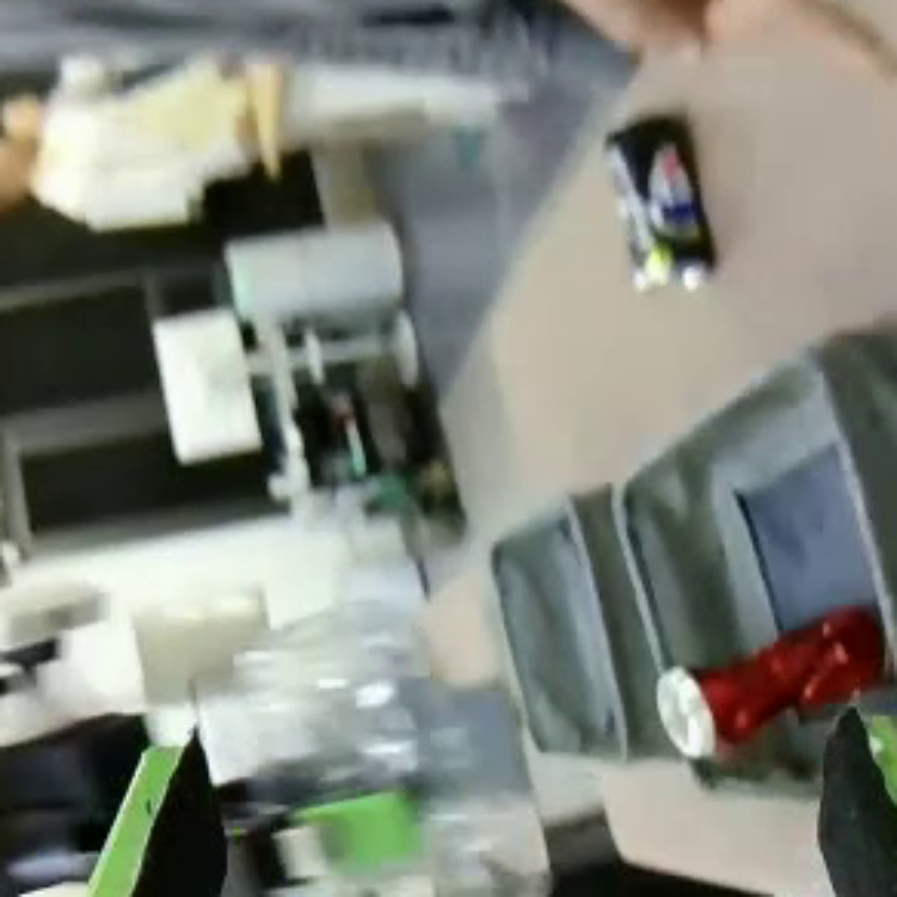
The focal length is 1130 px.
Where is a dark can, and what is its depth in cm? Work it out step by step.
Position in the image: (652, 158)
Edges: (642, 118), (678, 283)
Apparent span = √((678 − 642)² + (283 − 118)²) = 169 px
Actual span ≈ 11.2 cm
Distance = focal length × actual span ÷ apparent span = 1130 × 11.2 ÷ 169 = 74.9 cm
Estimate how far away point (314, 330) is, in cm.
529.3
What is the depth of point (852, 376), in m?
0.494
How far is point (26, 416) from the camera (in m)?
6.169
